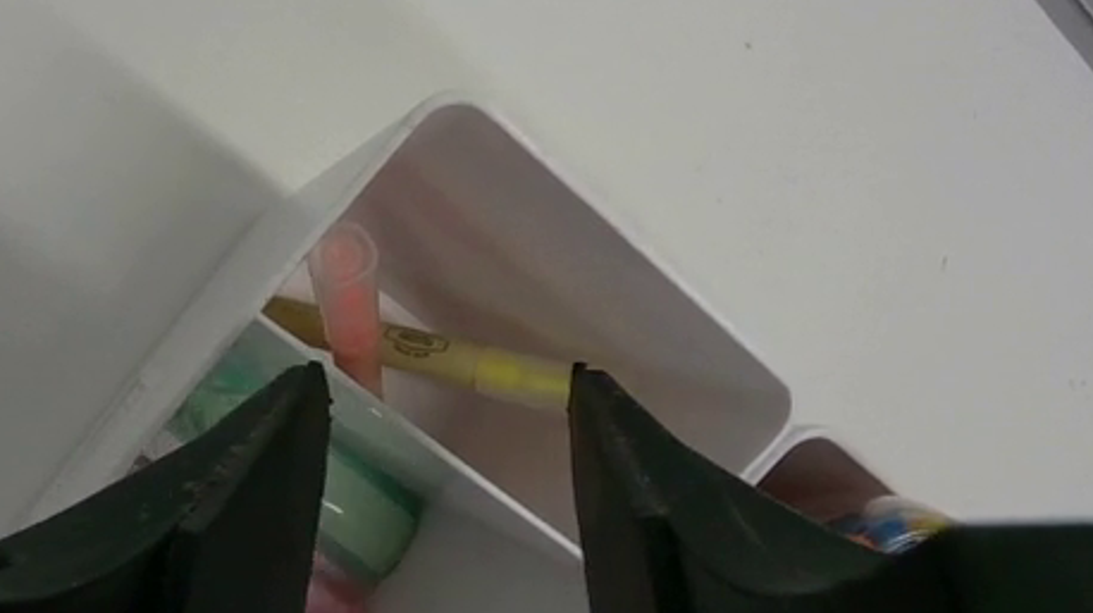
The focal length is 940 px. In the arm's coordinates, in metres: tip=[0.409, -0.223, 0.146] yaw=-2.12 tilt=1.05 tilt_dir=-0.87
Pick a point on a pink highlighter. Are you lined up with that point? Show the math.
Pink highlighter: pixel (342, 263)
Going straight down, the gripper lands at: (389, 389)
Offset right in the image ≈ -0.006 m
Offset up in the image ≈ 0.023 m
Image right, in the arm's axes = (cos(yaw), sin(yaw)) = (cos(-2.12), sin(-2.12)) = (-0.522, -0.853)
Image up, in the arm's axes = (-sin(yaw), cos(yaw)) = (0.853, -0.522)
Move = offset right × image right + offset up × image up = -0.006 × (-0.522, -0.853) + 0.023 × (0.853, -0.522) = (0.023, -0.007) m
New position = tip + move = (0.409, -0.223) + (0.023, -0.007) = (0.432, -0.230) m
Distance to move = √(0.023² + (-0.007)²) = 0.024 m
Lined up (within 0.02 m)? 0.024 ≥ 0.02, so no
